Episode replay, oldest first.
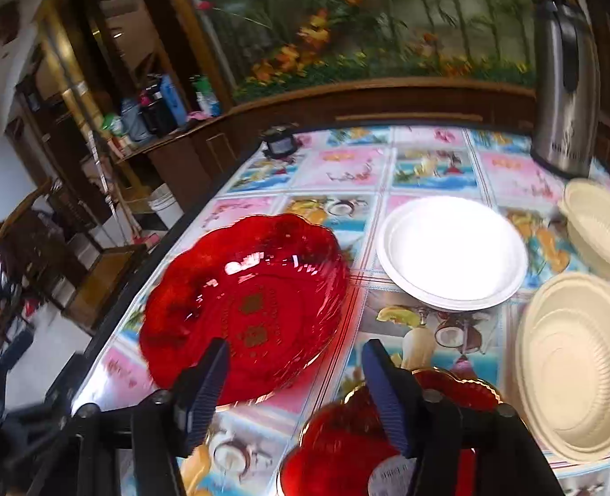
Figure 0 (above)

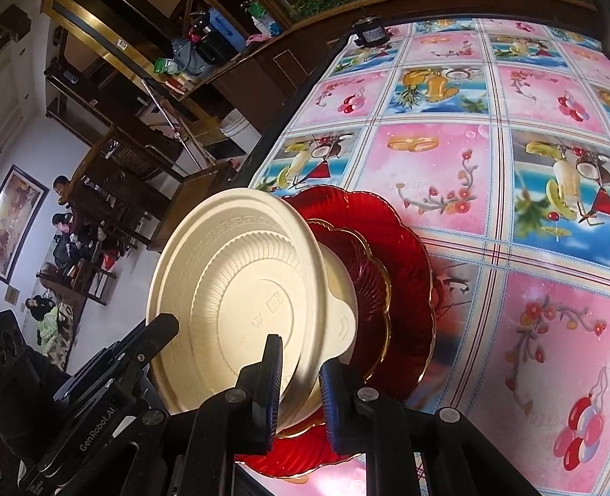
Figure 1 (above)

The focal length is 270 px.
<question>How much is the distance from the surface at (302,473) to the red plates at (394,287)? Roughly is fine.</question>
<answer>116 mm</answer>
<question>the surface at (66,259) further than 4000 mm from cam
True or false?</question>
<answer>False</answer>
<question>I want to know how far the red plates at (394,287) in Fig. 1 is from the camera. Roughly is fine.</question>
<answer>152 mm</answer>
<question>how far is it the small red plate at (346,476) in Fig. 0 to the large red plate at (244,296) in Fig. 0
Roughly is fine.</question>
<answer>201 mm</answer>
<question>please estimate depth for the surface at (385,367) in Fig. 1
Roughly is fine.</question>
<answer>130 mm</answer>
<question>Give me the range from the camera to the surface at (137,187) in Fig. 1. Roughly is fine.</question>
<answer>1068 mm</answer>
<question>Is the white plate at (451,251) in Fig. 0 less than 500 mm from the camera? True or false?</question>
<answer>True</answer>
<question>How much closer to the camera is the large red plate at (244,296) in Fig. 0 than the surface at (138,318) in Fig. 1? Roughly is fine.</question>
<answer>1594 mm</answer>
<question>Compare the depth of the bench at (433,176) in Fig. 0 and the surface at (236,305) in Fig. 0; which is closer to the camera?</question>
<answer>The surface at (236,305) in Fig. 0</answer>
